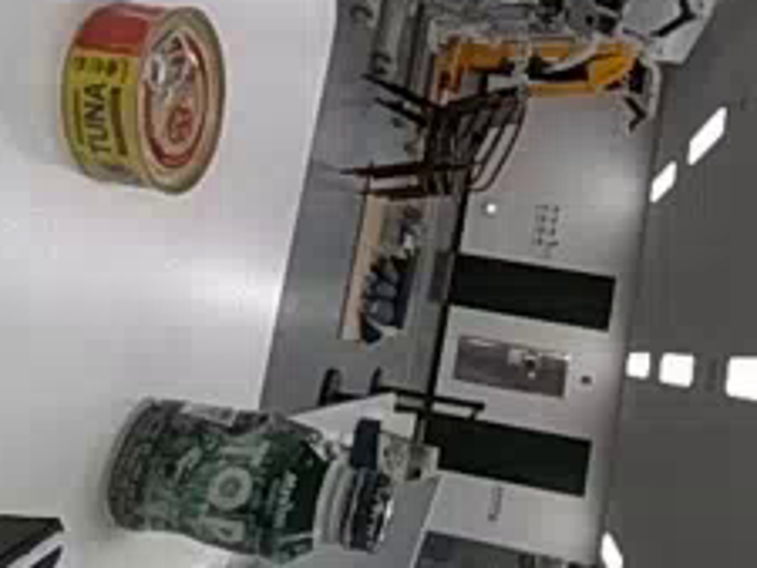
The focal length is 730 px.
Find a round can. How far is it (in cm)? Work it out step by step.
Pixel: (146, 82)
Edges: (137, 184), (149, 7)
Span in the image = sqrt((149 - 137)^2 + (184 - 7)^2) = 177 px
Real span ≈ 6.8 cm
Depth = focal length * real span / span in the image = 730 * 6.8 / 177 = 28.0 cm
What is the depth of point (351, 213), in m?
4.45
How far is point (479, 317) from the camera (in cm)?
990.1
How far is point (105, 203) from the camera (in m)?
0.31
